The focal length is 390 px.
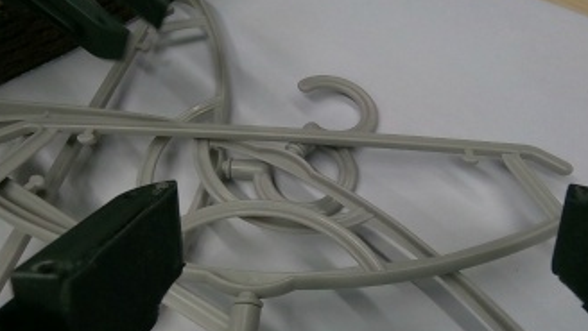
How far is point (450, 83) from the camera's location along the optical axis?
0.286 meters

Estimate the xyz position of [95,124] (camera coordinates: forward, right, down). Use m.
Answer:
(0.260, -0.126, -0.026)

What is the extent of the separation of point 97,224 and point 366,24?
0.319 m

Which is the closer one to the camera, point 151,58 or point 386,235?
point 386,235

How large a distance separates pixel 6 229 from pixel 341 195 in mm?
210

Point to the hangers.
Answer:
[307,135]

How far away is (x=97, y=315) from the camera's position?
6.4cm

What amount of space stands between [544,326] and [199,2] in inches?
14.21

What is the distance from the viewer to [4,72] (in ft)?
1.105

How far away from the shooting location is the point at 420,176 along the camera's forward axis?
24.1cm

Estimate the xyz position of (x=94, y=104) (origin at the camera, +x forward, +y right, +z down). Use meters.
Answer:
(0.291, -0.142, -0.044)

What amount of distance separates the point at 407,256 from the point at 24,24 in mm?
341

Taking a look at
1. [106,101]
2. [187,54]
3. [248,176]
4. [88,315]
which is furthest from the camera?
[187,54]

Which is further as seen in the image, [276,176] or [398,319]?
[276,176]

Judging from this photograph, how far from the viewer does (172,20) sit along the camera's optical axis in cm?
37.3

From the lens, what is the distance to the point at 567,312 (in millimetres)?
183

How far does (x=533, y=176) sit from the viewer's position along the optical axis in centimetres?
22.5

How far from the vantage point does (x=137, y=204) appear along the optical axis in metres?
0.078
